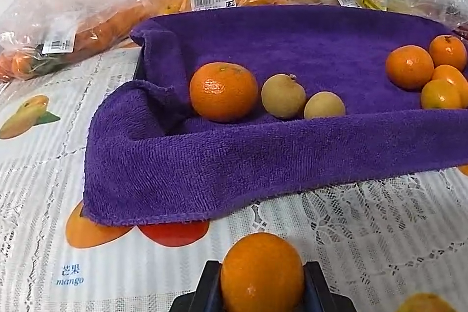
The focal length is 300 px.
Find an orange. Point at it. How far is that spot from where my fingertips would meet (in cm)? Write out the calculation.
Where the fingertips would meet: pixel (261, 273), depth: about 13.1 cm
Orange: pixel (261, 281), depth: about 9.8 cm
Forward = object depth - fingertip depth = 9.8 - 13.1 = -3.3 cm
Right of the fingertips: about 0.0 cm
Down from the fingertips: about -0.6 cm
Distance = sqrt(forward^2 + right^2 + down^2) = sqrt((-3.3)^2 + 0.0^2 + (-0.6)^2) = 3.4 cm
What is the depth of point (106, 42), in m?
0.279
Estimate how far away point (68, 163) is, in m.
0.171
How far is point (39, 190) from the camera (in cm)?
15.7
